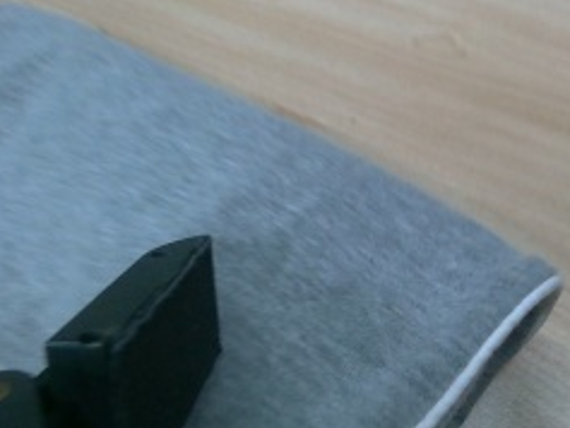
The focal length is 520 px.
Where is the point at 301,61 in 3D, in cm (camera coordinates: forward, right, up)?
(20.6, 0.7, 5.9)

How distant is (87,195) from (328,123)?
0.09 meters

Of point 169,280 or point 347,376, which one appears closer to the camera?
point 169,280

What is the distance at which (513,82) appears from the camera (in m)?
0.18

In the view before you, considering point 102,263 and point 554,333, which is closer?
point 102,263

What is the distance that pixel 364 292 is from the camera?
109mm

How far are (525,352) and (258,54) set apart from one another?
0.486ft

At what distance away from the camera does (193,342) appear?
82mm

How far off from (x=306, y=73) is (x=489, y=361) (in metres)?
0.14

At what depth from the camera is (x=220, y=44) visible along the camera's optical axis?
0.22 m

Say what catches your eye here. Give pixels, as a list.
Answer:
- garment (102, 256)

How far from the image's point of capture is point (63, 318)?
109 millimetres

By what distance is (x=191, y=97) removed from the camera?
0.480 feet

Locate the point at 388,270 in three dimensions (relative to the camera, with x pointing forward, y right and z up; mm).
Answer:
(112, 23, -12)

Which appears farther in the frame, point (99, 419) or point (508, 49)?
point (508, 49)

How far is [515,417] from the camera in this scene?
13.1 centimetres

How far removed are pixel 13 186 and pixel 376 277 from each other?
11.0 cm

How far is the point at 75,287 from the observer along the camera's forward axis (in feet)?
0.42
